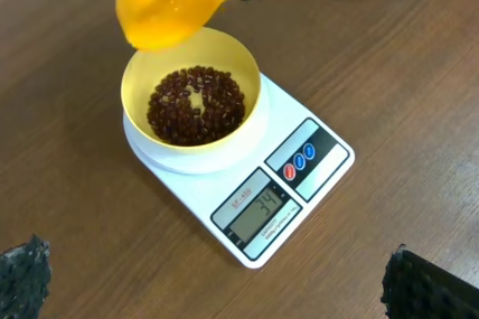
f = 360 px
Going 0.4 m along the direction the fingers point: short of the bowl at 191,104 still? No
Is the gripper to the left of the bowl at 191,104 in the image? No
